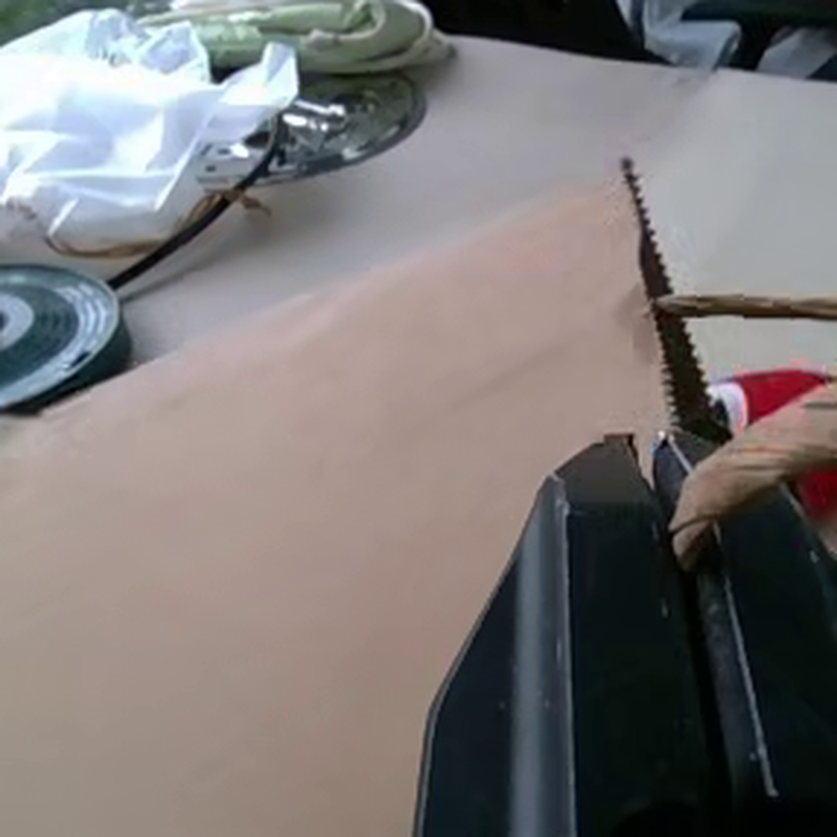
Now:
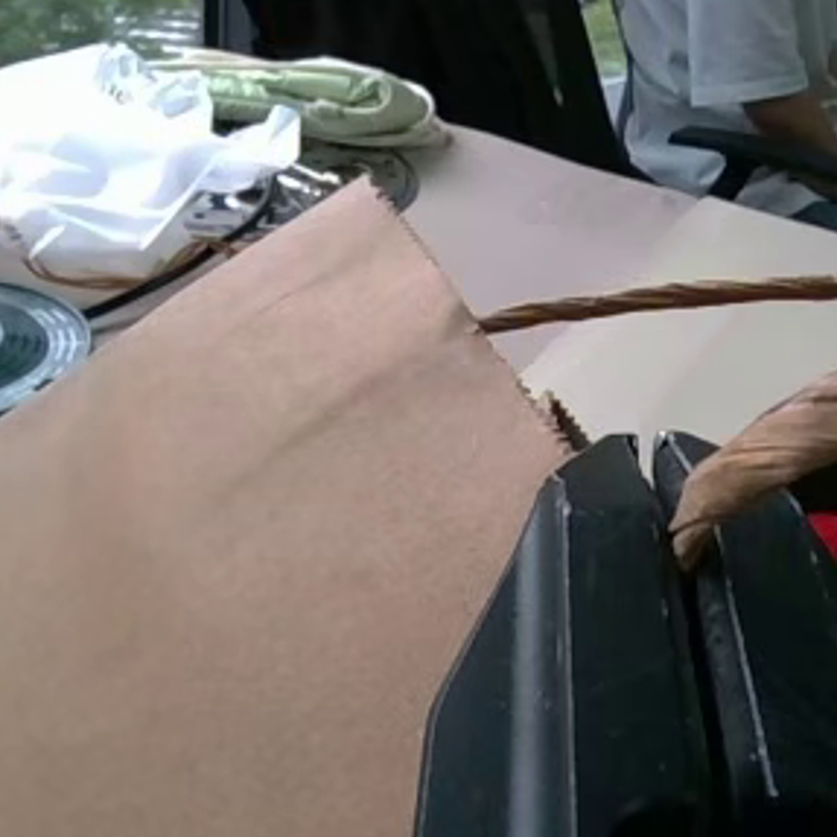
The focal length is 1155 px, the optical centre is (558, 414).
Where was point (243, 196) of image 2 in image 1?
[249, 142]
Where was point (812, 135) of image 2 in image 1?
out of view
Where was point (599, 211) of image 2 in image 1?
[611, 101]
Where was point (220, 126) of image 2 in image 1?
[217, 75]
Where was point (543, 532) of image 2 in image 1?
on the gripper
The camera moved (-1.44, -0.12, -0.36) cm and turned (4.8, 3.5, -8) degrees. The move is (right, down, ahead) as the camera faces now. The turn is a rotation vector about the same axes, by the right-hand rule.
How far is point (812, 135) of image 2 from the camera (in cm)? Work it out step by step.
In image 1: out of view, so can't triangulate
Depth ~ 115.4 cm
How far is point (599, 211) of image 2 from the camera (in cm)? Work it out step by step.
In image 1: (611, 101)
Lens distortion: small
Corrected for the turn = (611, 101) rotated by (-4.8, -3.5, 8) degrees = (576, 208)
Disparity in x = 576 - 599 = -23 px
Pixels from centre = 576 - 558 = 18 px
Depth = (focal length * move right - pixels from centre * move ahead) / disparity = (1155 * (-1.44) - 18 * (-0.36)) / (-23) = (-1663.2 - (-6.48)) / (-23) = -1656.72 / (-23) = 72.0 cm
